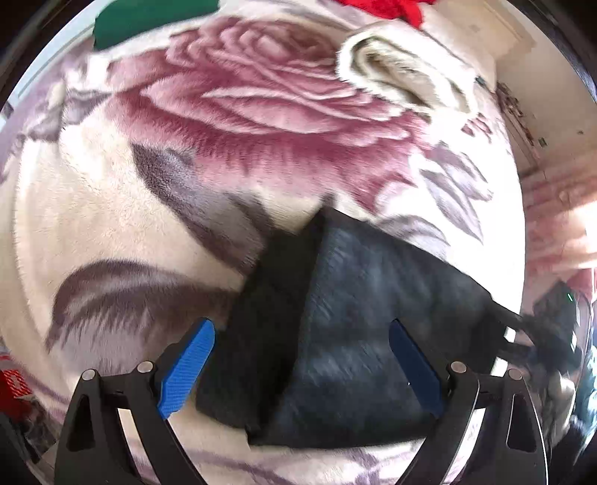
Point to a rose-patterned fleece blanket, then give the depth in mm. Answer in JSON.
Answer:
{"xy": [243, 111], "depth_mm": 222}

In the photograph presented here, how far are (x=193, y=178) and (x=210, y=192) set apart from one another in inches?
0.97

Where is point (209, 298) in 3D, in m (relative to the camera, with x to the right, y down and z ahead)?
(-0.077, 0.038, 0.186)

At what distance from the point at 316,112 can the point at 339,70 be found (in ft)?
0.38

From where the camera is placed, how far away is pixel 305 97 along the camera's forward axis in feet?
0.83

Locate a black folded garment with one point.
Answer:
[355,320]

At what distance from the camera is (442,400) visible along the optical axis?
0.173ft

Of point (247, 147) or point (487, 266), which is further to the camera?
point (487, 266)

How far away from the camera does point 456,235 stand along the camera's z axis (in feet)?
0.96

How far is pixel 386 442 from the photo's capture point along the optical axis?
0.522ft

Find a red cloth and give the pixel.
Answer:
(384, 7)

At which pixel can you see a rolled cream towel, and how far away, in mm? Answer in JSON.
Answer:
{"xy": [406, 71], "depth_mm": 242}

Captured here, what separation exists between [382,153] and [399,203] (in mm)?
74

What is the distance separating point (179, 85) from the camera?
0.662 feet

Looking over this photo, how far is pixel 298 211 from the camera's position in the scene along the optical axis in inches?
8.77

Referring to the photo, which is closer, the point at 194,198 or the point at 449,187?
the point at 194,198

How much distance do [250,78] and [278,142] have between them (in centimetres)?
12.0

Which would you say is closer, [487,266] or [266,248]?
[266,248]

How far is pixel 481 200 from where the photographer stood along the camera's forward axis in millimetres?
343

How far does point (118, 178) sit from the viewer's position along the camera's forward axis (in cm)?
16.9

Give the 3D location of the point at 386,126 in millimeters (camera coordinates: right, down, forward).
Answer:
(133, -193, 287)
